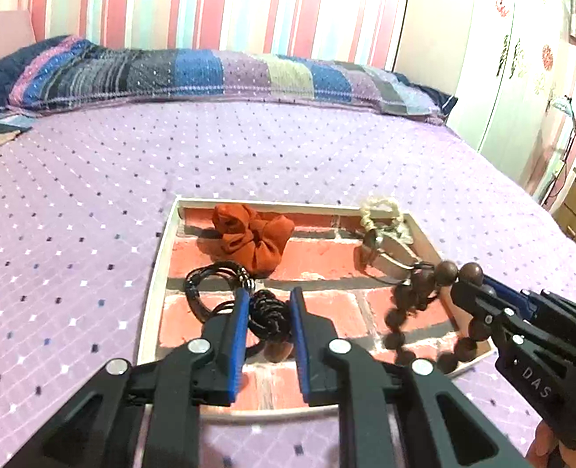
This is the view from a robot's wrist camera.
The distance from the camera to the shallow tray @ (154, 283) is 21.6 cm.
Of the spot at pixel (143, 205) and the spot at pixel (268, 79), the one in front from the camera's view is the spot at pixel (143, 205).
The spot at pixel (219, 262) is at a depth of 26.7 cm.
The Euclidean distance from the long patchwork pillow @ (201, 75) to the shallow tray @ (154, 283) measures 78.6 cm.
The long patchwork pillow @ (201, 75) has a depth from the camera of 74.5 cm.
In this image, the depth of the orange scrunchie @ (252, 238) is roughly 28.7 cm.
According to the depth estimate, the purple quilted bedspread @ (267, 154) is 51.0 cm from the camera.
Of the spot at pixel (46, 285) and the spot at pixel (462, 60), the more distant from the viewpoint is the spot at pixel (462, 60).
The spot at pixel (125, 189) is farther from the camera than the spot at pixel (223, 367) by 29.4 cm.
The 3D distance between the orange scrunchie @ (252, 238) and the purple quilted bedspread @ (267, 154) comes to 27.4 cm.
